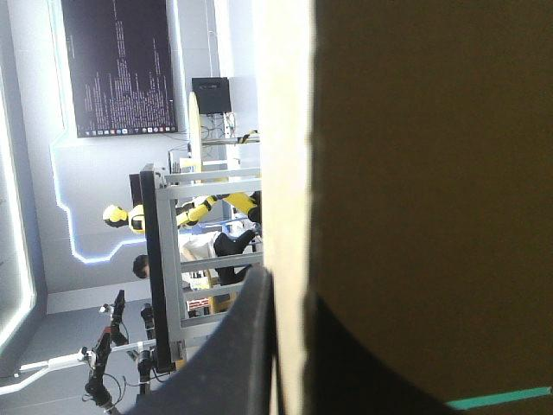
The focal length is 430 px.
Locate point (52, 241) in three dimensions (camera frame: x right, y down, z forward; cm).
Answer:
(-263.1, 66.1, 513.6)

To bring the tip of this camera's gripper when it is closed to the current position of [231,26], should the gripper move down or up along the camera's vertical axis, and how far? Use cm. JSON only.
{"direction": "up", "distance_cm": 186.2}

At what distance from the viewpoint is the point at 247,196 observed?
11.205 ft

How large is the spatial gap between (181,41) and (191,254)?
9.907ft

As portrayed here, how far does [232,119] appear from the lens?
532.6cm

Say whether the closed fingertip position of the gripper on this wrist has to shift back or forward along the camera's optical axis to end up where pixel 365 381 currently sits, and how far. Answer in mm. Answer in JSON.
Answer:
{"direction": "back", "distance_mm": 54}

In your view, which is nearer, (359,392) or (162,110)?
(359,392)

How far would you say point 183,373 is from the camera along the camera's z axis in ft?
0.230

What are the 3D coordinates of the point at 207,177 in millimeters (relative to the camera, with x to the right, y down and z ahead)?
(-328, -43, 2136)

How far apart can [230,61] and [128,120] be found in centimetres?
142.3

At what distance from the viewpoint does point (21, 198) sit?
4.694 meters

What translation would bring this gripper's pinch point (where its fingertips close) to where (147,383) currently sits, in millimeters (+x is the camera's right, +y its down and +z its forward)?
(-519, 780, 1653)

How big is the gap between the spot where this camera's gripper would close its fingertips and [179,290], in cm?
160.0

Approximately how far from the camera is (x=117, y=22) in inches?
197.46

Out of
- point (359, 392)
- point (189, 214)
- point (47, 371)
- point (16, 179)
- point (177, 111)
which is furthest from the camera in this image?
point (177, 111)

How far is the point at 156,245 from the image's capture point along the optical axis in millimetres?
1563

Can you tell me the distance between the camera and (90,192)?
5177 millimetres

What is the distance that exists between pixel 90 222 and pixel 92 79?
5.610 feet

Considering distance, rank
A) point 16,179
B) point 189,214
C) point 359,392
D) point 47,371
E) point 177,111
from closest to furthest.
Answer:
point 359,392
point 47,371
point 189,214
point 16,179
point 177,111

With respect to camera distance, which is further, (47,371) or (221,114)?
(221,114)

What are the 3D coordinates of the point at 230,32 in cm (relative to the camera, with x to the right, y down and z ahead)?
(-50.0, -179.2, 499.3)

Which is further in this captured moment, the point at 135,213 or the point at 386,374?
the point at 135,213

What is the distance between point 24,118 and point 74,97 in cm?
58.4

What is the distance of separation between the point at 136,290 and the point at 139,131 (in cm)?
196.6

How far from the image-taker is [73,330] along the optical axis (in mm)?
4779

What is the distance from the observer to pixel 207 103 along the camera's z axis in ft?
17.554

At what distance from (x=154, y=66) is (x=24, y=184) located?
78.30 inches
